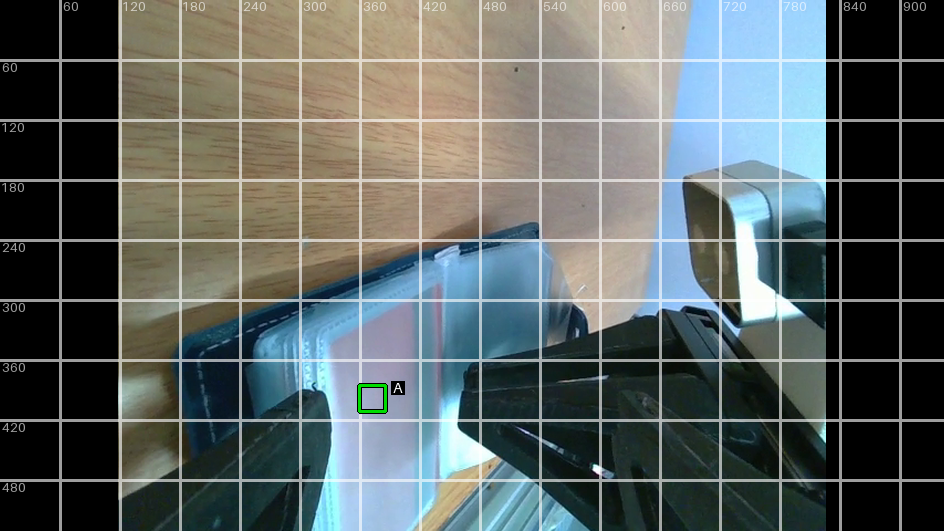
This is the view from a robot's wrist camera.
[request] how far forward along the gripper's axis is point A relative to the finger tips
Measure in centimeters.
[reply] Approximately 1.7 cm
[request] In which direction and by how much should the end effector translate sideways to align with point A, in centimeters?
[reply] Left: 2.6 cm
